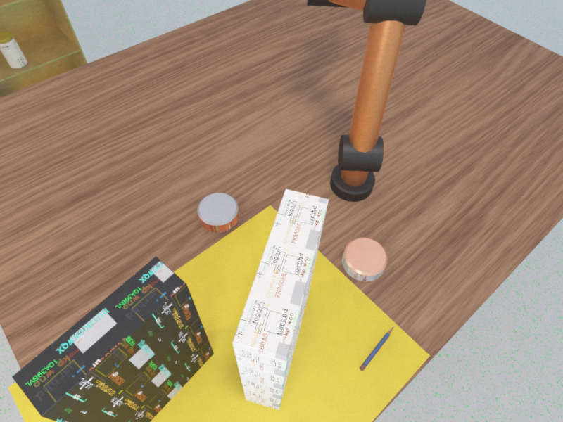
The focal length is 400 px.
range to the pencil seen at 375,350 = 27.2 inches
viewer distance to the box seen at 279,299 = 16.5 inches
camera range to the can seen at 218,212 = 32.3 inches
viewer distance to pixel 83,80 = 43.5 inches
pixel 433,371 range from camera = 59.2 inches
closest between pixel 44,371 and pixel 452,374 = pixel 44,371
